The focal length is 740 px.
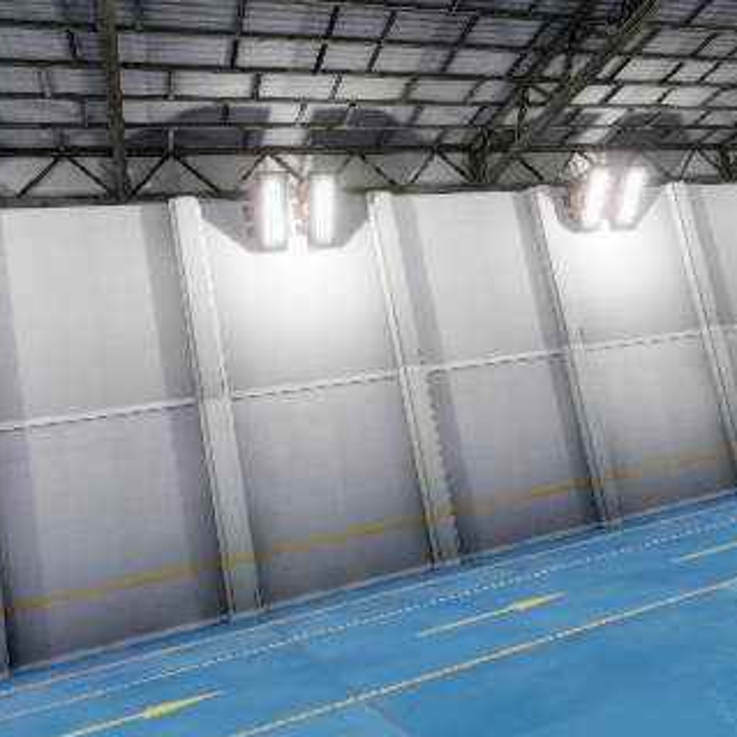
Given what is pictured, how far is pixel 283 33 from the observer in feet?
39.8

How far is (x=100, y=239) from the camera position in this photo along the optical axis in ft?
47.8

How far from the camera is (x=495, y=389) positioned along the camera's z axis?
52.5 ft

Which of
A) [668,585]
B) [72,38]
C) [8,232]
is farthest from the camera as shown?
[8,232]

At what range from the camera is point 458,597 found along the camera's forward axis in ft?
35.5

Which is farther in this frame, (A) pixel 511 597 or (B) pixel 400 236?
(B) pixel 400 236

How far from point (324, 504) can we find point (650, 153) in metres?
12.3

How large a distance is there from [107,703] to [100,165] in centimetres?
1003

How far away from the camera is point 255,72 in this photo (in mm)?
12990

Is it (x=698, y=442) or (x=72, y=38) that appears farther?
(x=698, y=442)

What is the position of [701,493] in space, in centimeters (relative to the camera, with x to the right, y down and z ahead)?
(799, 298, 1681)

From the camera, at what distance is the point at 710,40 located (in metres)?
13.9

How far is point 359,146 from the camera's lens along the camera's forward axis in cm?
1635

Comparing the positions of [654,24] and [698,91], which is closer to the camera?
[654,24]

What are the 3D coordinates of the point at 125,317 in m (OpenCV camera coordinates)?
(-4.39, -0.95, 14.39)

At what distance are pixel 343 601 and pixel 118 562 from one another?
3961mm

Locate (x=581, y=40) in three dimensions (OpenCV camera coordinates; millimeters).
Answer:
(3983, -6075, 13283)

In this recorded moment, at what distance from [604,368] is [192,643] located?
1049 cm

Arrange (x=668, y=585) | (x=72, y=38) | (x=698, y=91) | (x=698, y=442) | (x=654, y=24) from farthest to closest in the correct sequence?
1. (x=698, y=442)
2. (x=698, y=91)
3. (x=654, y=24)
4. (x=72, y=38)
5. (x=668, y=585)

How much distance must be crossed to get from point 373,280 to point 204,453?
492 cm

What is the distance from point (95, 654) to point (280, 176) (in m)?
9.05

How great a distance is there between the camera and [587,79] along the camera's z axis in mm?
12519

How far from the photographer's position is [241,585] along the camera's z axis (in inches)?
539
